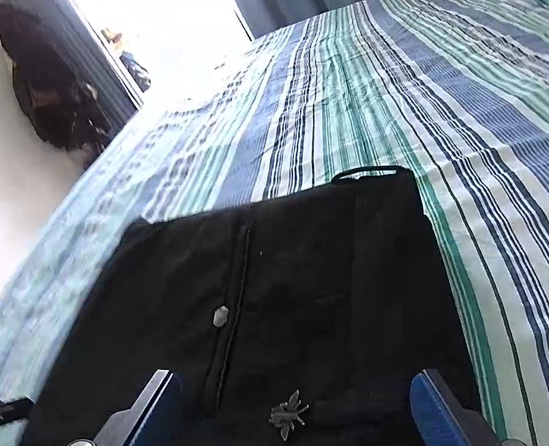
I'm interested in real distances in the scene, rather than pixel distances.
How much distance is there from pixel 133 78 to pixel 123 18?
64.3 centimetres

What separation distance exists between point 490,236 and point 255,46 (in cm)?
142.3

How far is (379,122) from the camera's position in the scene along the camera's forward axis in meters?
0.440

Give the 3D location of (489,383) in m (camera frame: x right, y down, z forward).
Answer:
(0.111, 0.080, 0.152)

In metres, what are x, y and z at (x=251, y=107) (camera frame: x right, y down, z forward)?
(-0.049, -0.239, 0.726)

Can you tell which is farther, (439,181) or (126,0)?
(126,0)

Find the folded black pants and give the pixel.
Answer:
[289, 322]

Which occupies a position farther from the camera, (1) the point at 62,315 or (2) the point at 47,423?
(1) the point at 62,315

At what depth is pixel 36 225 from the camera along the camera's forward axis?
2100mm

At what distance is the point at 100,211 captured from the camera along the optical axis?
0.679m

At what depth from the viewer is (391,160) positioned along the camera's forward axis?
1.182ft

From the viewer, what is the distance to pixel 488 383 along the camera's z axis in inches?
5.99

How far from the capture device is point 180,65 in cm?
313.8

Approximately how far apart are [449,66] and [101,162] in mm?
1005

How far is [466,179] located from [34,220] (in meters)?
2.544

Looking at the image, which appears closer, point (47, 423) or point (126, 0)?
point (47, 423)

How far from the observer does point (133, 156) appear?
0.886 m

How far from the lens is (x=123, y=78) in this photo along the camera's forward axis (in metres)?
2.639
